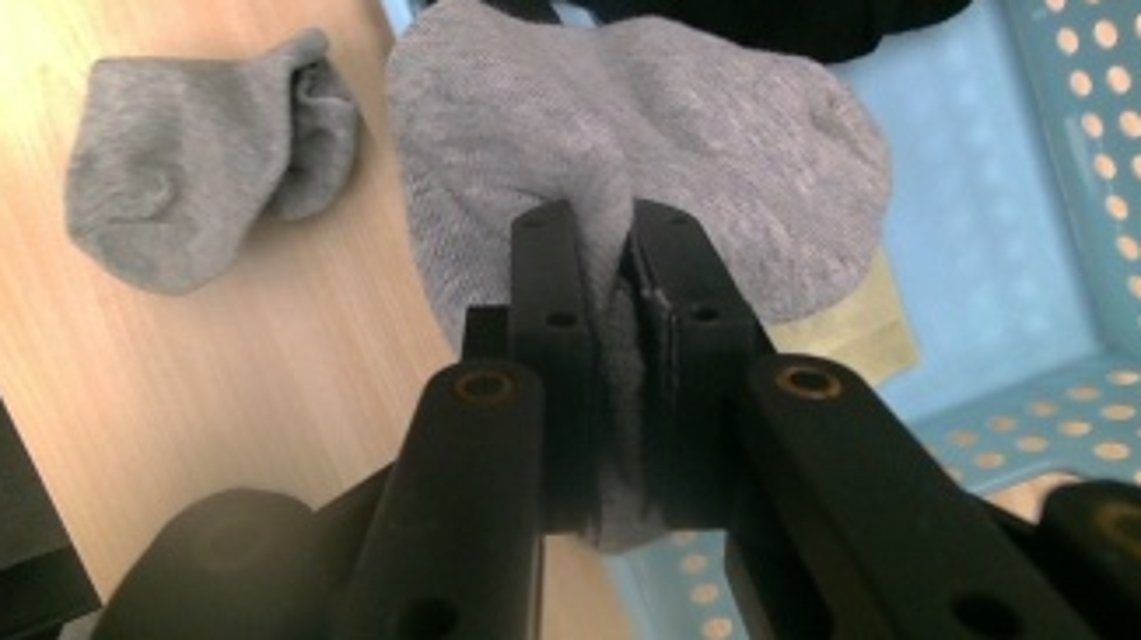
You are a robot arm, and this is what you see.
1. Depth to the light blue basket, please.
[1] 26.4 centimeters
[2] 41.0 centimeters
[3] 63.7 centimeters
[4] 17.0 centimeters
1
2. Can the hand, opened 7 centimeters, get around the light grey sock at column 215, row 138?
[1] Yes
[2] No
2
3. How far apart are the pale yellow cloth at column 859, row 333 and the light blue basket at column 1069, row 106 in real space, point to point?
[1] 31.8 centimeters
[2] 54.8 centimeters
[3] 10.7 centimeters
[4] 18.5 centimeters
3
